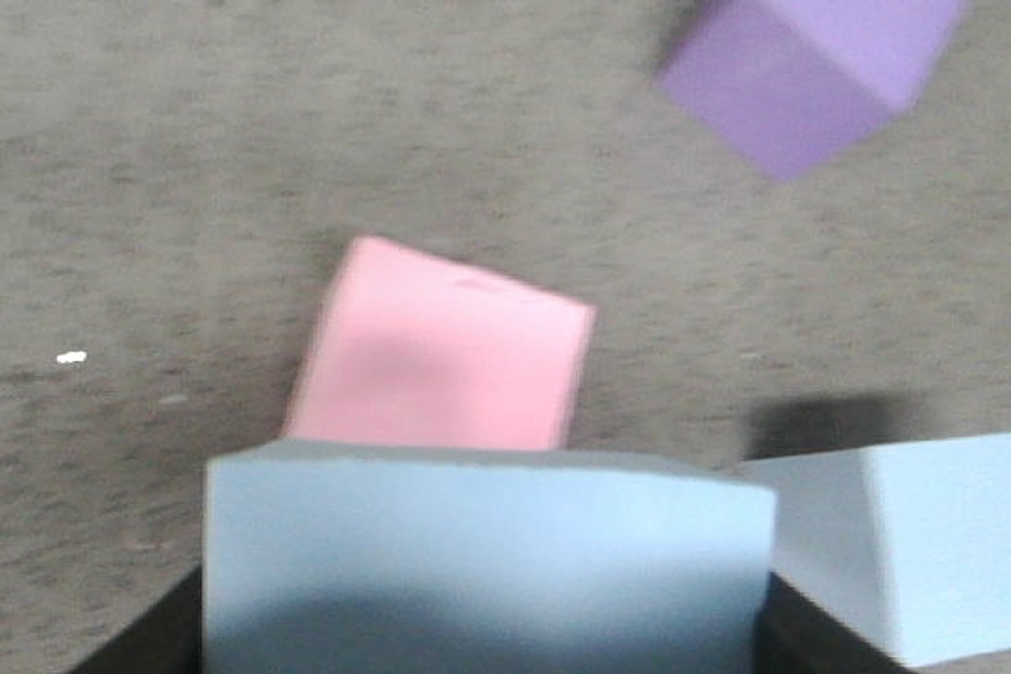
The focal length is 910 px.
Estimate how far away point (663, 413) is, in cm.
29.9
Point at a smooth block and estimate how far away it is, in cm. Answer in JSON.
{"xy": [476, 656], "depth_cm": 9.4}
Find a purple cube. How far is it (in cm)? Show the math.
Pixel: (793, 78)
Edge pixels: (665, 89), (921, 89)
Size in pixels = 921 - 665 = 256 px
Real size ≈ 7.9 cm
Depth = focal length * real size / size in pixels = 910 * 7.9 / 256 = 28.1 cm
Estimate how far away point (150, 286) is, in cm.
26.2
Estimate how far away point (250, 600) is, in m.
0.09
